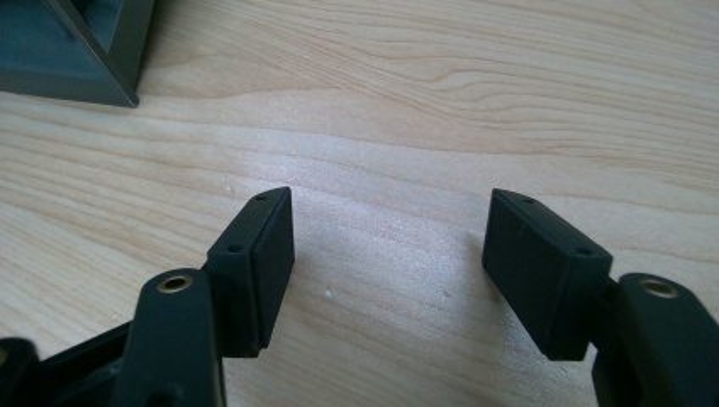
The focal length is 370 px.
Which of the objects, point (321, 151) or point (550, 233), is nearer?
point (550, 233)

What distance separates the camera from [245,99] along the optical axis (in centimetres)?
14.0

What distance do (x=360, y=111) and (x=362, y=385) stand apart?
0.091 meters

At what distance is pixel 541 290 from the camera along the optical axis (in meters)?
0.072

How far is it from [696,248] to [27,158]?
21.9cm

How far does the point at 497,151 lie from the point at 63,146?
0.154 meters

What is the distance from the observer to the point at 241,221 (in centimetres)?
7.8

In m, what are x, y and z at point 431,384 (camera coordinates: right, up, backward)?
(0.019, -0.046, -0.094)

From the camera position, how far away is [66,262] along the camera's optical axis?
0.364ft

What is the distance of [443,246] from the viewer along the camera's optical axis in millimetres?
111

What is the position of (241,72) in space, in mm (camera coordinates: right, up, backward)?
(-47, 52, -146)

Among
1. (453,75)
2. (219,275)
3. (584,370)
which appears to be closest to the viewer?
(219,275)

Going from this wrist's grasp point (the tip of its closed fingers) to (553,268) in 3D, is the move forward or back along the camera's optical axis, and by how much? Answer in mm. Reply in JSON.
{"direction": "back", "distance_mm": 43}

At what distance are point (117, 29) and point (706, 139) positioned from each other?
20.7 cm

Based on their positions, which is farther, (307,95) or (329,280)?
(307,95)

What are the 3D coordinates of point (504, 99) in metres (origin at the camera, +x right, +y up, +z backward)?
(0.054, 0.039, -0.137)

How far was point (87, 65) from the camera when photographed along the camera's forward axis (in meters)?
0.128

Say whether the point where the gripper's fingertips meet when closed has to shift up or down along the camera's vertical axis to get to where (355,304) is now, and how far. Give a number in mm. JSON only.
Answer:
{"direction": "down", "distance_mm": 22}

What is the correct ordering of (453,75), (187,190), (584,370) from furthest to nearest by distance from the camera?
(453,75) > (187,190) > (584,370)

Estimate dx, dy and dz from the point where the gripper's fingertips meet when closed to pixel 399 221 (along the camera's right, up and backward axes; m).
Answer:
(0.004, 0.001, -0.002)

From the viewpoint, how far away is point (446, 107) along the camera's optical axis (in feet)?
0.445

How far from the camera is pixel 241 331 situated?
7.0 cm

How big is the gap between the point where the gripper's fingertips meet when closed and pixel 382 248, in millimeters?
7

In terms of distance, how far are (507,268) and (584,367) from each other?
0.125 ft

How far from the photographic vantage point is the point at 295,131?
0.433 feet

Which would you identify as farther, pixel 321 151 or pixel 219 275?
pixel 321 151
